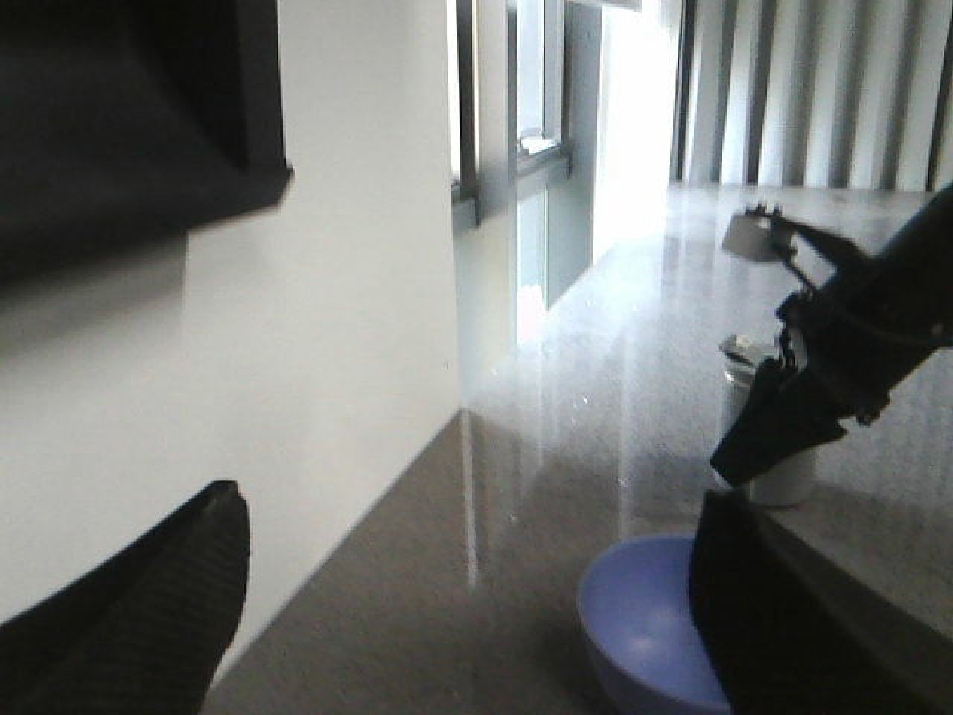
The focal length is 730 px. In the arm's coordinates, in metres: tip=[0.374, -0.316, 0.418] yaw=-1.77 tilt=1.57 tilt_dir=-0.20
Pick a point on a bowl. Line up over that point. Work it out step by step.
Bowl: pixel (646, 648)
Spot straight below the gripper: below the picture
Offset right in the picture ≈ 0.103 m
Offset up in the picture ≈ 0.290 m
Picture right, in the arm's axes = (cos(yaw), sin(yaw)) = (cos(-1.77), sin(-1.77)) = (-0.198, -0.980)
Picture up, in the arm's axes = (-sin(yaw), cos(yaw)) = (0.980, -0.198)
Move = offset right · picture right + offset up · picture up = 0.103 · (-0.198, -0.980) + 0.290 · (0.980, -0.198) = (0.264, -0.158) m
Target = tip + move = (0.374, -0.316) + (0.264, -0.158) = (0.638, -0.474) m
Distance to move = √(0.264² + (-0.158)²) = 0.308 m
Lined up before the move (within 0.02 m)? 0.308 ≥ 0.02, so no
